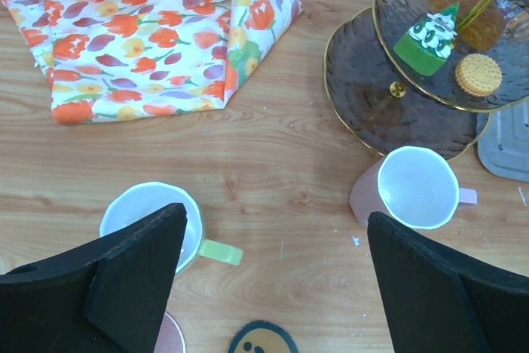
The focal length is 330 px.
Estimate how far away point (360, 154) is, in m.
0.433
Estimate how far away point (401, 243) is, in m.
0.108
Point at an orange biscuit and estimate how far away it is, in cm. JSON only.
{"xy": [478, 74], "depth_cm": 33.7}
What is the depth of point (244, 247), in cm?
38.4
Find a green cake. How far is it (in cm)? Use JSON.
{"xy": [427, 40], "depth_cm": 30.8}
